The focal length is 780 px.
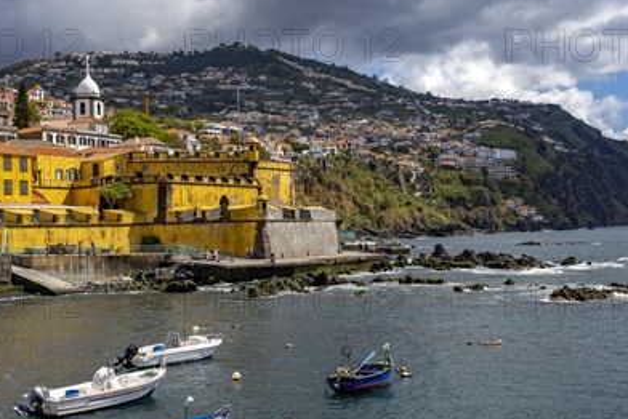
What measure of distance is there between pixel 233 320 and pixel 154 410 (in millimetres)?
14503

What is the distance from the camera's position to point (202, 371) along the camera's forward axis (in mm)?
27251

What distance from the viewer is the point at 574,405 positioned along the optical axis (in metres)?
22.5

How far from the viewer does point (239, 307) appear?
41298mm

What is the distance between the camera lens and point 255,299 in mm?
44530

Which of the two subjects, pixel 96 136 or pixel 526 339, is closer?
pixel 526 339

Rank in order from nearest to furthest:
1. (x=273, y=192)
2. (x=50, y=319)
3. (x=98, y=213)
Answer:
(x=50, y=319)
(x=98, y=213)
(x=273, y=192)

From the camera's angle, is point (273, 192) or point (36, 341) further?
point (273, 192)

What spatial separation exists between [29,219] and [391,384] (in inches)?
1363

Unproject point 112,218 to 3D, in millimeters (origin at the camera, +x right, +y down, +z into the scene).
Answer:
(-14480, 645, 56975)

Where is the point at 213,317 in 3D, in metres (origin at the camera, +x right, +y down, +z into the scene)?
(-4.87, 5.27, 38.27)

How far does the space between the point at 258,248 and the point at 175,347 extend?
28.1m

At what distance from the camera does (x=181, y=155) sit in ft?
210

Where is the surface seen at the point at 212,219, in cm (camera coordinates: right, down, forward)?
(-742, 77, 5745)

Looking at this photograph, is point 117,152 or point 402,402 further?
point 117,152

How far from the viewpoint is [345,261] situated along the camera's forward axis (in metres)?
61.1

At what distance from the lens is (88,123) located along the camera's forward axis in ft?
259

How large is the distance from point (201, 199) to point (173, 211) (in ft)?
10.5

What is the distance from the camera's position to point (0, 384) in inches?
982

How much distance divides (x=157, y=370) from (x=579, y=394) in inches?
514

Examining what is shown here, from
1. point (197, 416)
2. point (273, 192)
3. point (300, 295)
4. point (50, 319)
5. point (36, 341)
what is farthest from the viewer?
point (273, 192)

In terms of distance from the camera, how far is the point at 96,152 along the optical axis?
6522 cm

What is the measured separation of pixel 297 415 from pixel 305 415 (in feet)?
0.74
